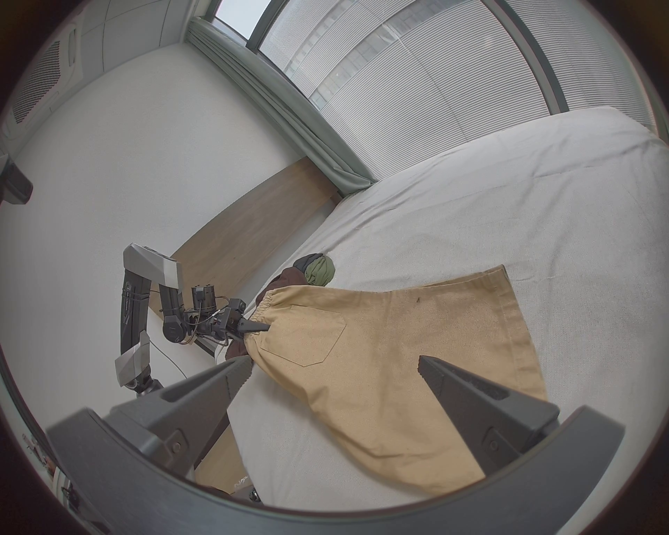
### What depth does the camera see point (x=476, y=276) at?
roughly 21.7 centimeters

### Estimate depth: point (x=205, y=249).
roughly 85.9 centimeters

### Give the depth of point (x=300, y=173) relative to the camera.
roughly 126.2 centimeters

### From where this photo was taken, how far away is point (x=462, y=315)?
roughly 20.1 centimeters

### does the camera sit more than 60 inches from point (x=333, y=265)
no

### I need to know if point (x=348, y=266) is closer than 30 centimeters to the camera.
no

